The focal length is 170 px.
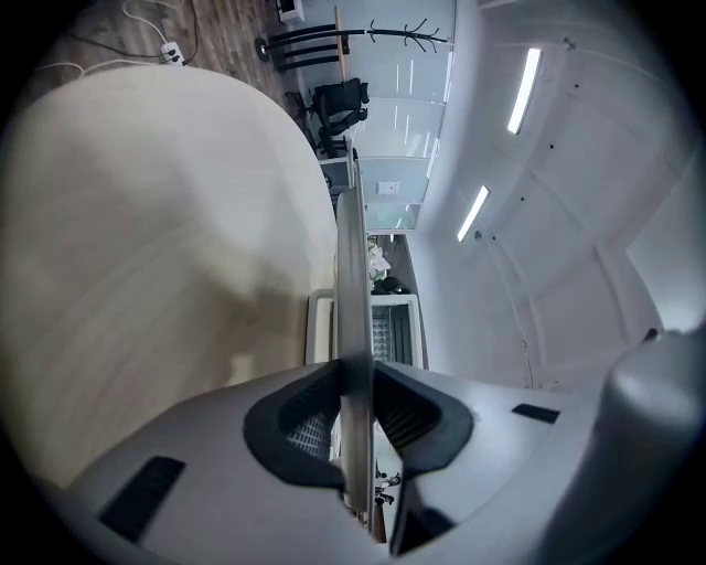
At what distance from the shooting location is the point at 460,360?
114.66 inches

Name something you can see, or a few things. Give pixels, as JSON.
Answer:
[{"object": "tray", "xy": [351, 277]}]

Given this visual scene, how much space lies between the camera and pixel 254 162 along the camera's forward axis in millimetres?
127

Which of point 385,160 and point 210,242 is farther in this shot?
point 385,160

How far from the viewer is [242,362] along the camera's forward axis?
0.117 meters

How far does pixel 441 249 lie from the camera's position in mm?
4190

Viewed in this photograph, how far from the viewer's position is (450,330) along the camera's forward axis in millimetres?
3225

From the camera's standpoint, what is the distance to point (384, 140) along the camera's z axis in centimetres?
253.1

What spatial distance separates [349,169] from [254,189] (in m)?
2.642

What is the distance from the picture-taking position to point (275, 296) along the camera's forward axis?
0.184 metres

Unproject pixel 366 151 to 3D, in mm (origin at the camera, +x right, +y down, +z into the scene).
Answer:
(268, -2487, 2735)

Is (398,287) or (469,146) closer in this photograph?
(398,287)

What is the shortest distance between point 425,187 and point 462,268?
7.149 feet

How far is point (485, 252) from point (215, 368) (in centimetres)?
422.0

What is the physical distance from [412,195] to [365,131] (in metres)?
1.807

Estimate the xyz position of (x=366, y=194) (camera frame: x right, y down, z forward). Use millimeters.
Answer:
(324, -2004, 3617)

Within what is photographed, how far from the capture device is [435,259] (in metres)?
4.031

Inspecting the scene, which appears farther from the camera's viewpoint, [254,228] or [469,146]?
[469,146]
